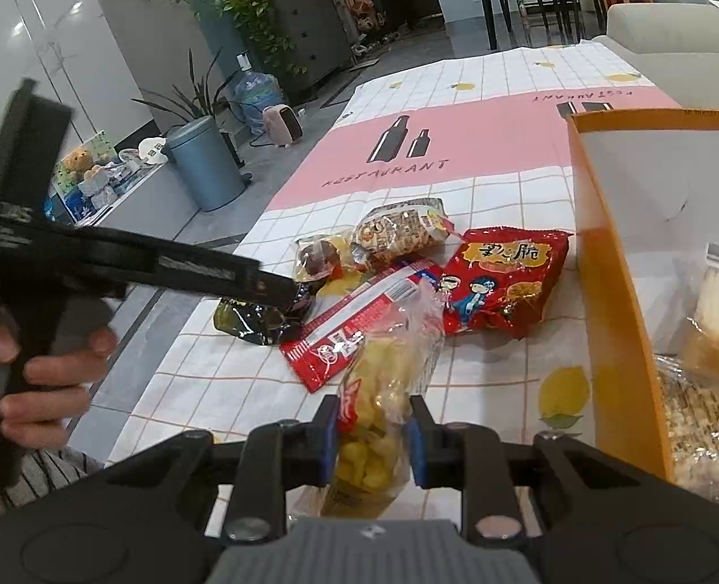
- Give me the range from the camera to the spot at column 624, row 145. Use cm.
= 21.6
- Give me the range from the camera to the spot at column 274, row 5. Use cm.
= 248.4
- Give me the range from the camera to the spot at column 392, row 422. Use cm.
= 11.5
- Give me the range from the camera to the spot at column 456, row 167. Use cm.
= 45.6
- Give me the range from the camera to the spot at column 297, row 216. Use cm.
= 49.8
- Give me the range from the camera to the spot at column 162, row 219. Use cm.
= 171.3
